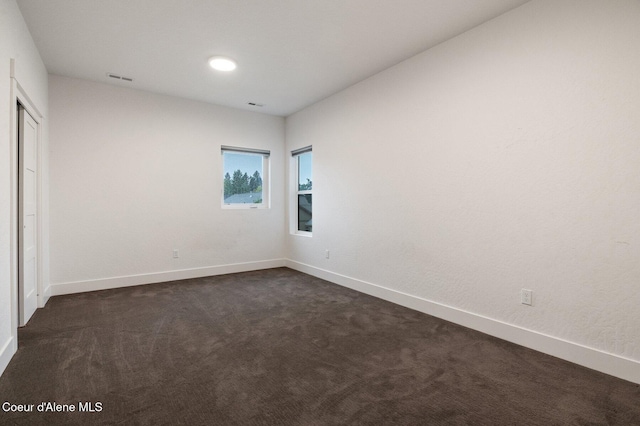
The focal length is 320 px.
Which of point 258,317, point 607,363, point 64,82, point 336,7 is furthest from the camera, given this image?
point 64,82

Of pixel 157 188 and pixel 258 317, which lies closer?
pixel 258 317

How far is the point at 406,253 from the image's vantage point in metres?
3.50

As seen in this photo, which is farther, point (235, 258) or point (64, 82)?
point (235, 258)

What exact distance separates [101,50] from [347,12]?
250cm

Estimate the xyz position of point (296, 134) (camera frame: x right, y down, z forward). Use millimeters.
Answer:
(-395, -1321, 5402)

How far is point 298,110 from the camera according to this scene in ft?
17.4

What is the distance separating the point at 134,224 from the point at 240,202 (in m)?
1.60

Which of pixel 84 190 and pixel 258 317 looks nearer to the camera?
pixel 258 317

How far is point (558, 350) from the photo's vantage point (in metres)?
2.34

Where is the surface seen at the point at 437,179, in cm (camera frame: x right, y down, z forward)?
(116, -33, 317)

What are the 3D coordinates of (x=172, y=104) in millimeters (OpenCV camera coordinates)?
(-2121, -1560, 4617)

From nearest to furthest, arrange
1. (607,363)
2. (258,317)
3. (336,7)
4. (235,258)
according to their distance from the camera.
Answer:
1. (607,363)
2. (336,7)
3. (258,317)
4. (235,258)

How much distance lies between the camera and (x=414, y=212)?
11.2 ft

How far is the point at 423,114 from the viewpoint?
10.8 feet

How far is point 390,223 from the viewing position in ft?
12.1

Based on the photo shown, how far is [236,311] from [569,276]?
2.90 m

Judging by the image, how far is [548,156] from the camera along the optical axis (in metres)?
2.39

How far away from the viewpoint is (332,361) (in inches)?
89.0

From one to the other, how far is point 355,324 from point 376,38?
2.67m

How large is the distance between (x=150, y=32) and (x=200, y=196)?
2443 mm

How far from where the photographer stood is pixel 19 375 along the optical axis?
2033 mm

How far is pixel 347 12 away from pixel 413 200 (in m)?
1.86
